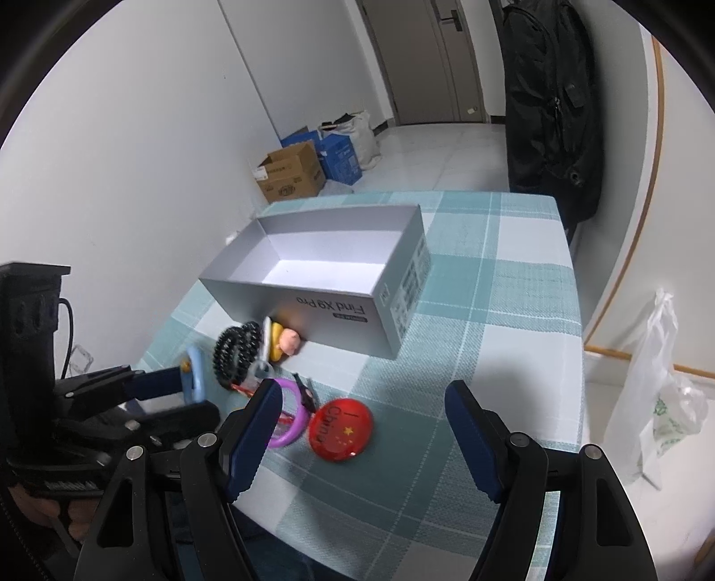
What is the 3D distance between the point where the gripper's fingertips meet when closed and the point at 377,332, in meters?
0.042

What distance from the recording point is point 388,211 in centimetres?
20.6

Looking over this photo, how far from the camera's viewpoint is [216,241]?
3.456ft

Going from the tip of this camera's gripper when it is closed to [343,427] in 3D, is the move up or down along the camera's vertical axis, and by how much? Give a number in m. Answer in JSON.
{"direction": "down", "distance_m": 0.033}

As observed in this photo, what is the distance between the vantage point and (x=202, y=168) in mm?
894

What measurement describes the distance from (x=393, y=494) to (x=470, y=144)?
1923mm

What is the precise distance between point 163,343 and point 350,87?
218.2 cm

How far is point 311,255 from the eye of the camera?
0.283 meters

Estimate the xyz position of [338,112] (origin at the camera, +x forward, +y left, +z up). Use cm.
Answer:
(155.5, 18.6, 137.9)

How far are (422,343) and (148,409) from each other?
11.10 inches

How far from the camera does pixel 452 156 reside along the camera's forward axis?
1.392m

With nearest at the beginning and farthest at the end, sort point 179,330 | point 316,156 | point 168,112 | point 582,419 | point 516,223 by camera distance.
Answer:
1. point 582,419
2. point 516,223
3. point 179,330
4. point 168,112
5. point 316,156

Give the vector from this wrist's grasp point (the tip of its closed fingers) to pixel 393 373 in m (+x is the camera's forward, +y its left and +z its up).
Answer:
(0.048, -0.017, -0.005)

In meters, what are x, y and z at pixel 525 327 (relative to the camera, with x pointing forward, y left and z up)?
(0.167, -0.110, -0.012)

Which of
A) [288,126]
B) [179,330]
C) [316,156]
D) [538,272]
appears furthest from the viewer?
[288,126]

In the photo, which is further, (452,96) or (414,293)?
(452,96)

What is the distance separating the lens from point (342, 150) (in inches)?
49.17

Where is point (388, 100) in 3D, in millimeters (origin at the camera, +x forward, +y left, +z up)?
(1958, -211, 1893)

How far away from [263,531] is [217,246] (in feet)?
3.901

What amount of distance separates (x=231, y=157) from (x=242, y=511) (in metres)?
1.303

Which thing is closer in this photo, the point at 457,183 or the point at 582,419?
the point at 582,419

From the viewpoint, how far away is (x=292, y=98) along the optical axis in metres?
1.180

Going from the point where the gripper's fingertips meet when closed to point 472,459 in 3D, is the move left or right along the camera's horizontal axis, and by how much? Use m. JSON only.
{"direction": "right", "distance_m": 0.034}

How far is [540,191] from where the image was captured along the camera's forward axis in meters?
0.352

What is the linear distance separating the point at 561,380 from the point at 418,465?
0.102 m

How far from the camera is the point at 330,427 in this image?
156mm

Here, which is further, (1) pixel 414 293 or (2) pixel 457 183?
(2) pixel 457 183
